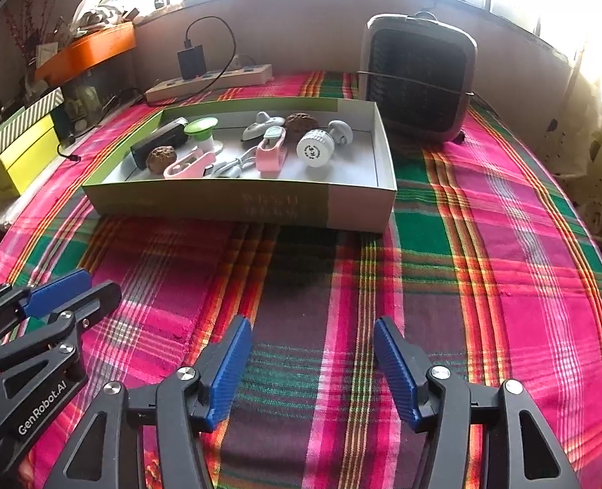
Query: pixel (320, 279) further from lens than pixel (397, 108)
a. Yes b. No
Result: b.
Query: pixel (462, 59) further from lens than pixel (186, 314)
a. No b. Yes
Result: b.
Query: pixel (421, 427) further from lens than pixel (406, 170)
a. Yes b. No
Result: b.
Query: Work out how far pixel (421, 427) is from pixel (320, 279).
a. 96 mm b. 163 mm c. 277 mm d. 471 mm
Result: a.
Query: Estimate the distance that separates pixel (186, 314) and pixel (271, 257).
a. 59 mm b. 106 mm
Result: a.
